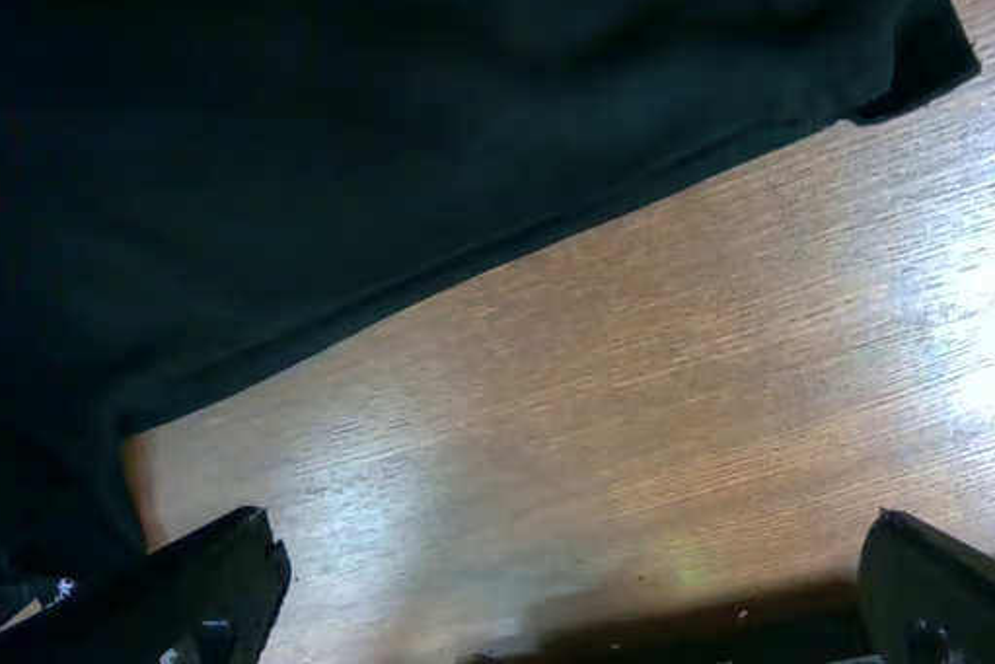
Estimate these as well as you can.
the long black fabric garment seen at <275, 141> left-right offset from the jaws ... left: 0.107 m
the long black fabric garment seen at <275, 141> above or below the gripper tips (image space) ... above
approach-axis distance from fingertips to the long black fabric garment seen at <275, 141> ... 0.158 m
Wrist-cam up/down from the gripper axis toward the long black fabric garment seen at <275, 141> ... up
